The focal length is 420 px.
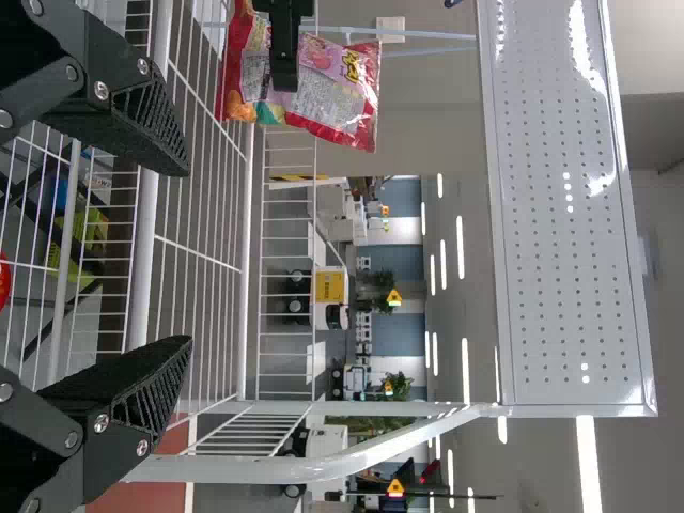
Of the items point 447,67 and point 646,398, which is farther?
point 447,67

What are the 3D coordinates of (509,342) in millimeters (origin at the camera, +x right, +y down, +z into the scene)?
(211, 115, 545)

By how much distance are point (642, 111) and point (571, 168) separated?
1.54 meters

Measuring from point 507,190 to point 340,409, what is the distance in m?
0.37

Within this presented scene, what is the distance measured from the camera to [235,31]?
0.54 metres

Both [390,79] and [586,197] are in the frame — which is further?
[390,79]

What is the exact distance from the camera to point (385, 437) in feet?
1.18

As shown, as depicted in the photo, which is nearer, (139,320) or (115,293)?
(139,320)

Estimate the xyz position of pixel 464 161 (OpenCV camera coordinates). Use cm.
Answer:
(62.1, -48.8, 222.3)

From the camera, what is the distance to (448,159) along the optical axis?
2.21 m

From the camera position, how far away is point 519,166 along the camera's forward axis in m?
0.58

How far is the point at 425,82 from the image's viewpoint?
5.567ft

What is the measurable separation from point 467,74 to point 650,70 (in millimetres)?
690

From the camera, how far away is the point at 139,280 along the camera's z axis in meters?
0.34

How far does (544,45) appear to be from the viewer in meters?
0.61

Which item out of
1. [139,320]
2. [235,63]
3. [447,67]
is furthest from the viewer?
[447,67]

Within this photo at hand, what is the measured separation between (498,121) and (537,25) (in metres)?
0.17

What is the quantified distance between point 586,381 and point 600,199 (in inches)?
9.63

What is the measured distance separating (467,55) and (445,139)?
0.39m

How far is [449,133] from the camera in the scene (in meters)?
1.91

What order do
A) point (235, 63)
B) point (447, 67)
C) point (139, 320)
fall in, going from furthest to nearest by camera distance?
point (447, 67)
point (235, 63)
point (139, 320)

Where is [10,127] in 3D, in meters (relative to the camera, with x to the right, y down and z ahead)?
(-0.070, -0.026, 0.087)

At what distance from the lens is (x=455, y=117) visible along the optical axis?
1.77 metres
